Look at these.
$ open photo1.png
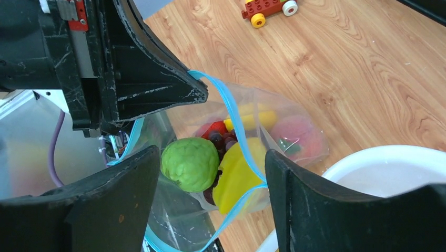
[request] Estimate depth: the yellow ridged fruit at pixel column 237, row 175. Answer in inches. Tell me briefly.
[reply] Approximately 10.4 in.
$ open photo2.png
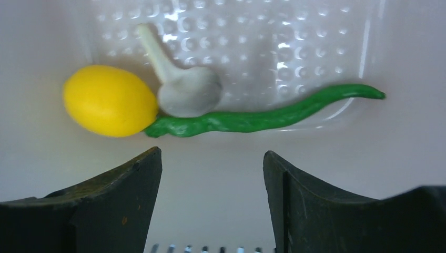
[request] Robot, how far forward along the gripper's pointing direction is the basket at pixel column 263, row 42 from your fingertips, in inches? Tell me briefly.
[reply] About 4.6 in, forward only.
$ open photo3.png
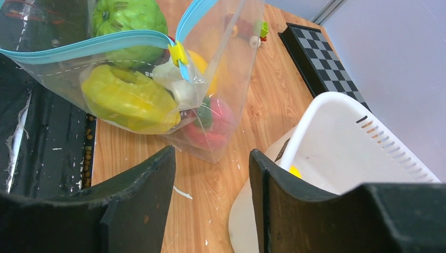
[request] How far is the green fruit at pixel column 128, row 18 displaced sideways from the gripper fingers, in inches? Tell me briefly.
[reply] Approximately 3.0 in left.
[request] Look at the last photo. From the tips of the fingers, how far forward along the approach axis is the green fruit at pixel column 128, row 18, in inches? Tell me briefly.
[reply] 4.6 in forward.
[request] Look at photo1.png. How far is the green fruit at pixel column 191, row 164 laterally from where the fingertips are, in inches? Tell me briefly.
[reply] 1.1 in left, more or less.
